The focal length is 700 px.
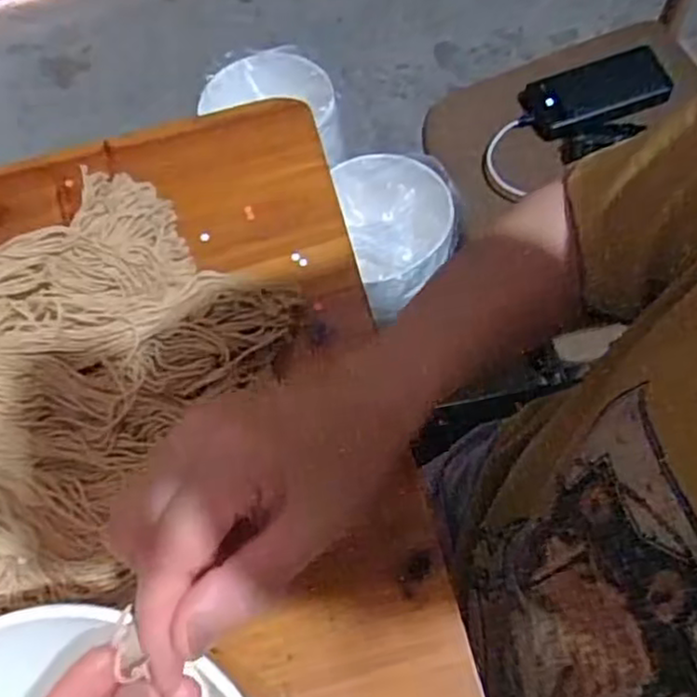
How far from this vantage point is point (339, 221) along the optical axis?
18.14 inches

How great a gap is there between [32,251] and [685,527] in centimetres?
37.5

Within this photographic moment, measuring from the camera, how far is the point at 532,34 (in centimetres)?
147.9

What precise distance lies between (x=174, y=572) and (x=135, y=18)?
63.24 inches

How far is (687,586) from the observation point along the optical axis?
0.867 ft

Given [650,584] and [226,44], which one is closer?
[650,584]

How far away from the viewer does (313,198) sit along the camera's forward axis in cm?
46.9

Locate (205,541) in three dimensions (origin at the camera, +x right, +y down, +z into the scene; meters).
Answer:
(-0.047, 0.063, 0.230)

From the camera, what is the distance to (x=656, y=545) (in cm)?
27.9

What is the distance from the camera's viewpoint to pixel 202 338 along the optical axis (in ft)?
1.272

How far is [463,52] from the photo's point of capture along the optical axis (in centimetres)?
146.2

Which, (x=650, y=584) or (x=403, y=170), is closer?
(x=650, y=584)

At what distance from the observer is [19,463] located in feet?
1.254

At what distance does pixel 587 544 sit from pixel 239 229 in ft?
0.942

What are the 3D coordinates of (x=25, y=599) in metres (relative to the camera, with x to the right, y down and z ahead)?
(-0.173, 0.134, 0.375)

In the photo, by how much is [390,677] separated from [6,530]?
0.218 meters

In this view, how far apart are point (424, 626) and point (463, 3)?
1448 millimetres

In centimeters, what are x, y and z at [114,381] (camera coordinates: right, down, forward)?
(-13.0, 1.8, 38.8)

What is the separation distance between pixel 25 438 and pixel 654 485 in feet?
1.039

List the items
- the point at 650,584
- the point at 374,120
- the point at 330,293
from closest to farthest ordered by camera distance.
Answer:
the point at 650,584
the point at 330,293
the point at 374,120

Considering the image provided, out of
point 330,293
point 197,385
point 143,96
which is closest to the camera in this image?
point 197,385

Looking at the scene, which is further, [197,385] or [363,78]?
[363,78]

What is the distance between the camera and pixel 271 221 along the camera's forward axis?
1.527 feet
